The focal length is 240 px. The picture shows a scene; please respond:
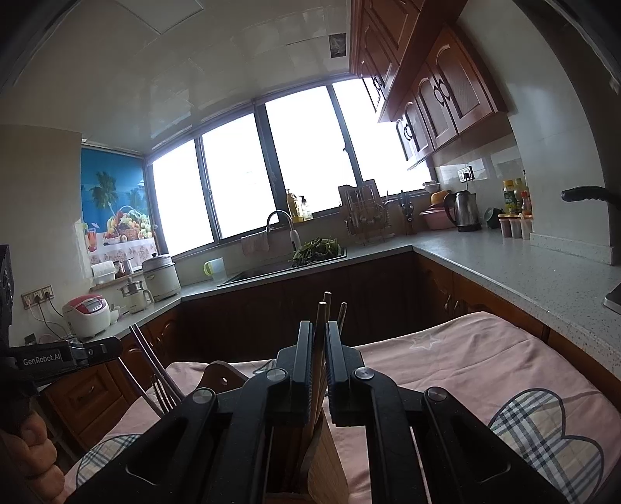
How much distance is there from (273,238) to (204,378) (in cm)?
163.1

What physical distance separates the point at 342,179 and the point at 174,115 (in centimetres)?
160.7

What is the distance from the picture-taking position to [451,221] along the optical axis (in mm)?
1288

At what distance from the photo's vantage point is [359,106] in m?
1.705

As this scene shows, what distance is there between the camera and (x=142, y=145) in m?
1.709

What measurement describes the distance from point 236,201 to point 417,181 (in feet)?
5.077

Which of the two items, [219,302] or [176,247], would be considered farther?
[176,247]

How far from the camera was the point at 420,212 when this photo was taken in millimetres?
1498

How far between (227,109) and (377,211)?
1.654 m

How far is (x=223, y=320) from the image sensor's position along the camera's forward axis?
133.3 centimetres

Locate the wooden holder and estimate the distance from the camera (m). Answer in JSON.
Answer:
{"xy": [310, 461], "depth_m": 0.104}

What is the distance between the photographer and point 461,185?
133.9 cm

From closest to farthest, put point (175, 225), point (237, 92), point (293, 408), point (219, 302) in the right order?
point (293, 408) → point (219, 302) → point (237, 92) → point (175, 225)

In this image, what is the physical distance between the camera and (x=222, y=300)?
130.9 cm

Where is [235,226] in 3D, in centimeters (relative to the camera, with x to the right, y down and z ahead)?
(-71.3, -34.5, 201.6)

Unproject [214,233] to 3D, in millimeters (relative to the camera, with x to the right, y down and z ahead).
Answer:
(-916, -290, 2019)

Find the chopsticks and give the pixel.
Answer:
[318,349]

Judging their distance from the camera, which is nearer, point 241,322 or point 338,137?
point 241,322

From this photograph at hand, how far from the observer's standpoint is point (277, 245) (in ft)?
5.749
